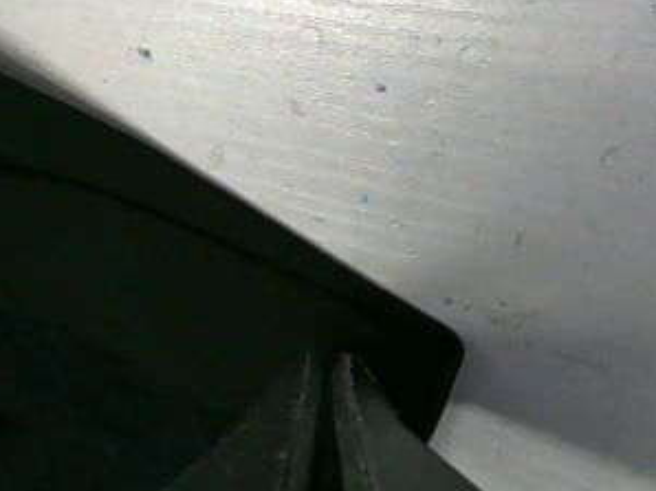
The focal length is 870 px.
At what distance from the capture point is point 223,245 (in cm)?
15.7

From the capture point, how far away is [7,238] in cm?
18.2

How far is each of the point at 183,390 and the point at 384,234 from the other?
63mm

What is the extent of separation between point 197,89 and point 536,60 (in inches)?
2.34

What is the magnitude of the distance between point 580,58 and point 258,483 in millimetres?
67

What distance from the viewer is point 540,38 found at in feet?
0.373

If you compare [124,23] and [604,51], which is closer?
[604,51]

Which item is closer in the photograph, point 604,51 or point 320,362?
point 604,51

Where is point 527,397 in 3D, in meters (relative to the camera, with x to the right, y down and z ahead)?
(0.033, 0.025, 0.145)

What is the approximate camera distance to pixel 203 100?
0.485 ft

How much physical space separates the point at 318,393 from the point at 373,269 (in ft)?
0.086

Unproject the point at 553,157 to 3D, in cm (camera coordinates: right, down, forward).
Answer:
(3.2, -1.2, 12.1)

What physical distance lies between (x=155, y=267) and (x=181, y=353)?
0.019m

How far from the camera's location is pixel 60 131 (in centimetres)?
16.5

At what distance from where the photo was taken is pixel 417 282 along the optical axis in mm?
144

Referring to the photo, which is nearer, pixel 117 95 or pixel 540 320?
pixel 540 320

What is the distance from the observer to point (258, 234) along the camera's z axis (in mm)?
154

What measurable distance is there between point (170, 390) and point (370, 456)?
3.71 inches

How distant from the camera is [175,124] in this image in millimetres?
154

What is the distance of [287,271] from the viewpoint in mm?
154

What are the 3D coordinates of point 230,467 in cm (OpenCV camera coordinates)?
(-1.0, 2.4, 9.4)

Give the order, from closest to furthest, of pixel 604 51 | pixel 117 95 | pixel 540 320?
1. pixel 604 51
2. pixel 540 320
3. pixel 117 95

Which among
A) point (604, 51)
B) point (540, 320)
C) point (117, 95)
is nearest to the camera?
point (604, 51)
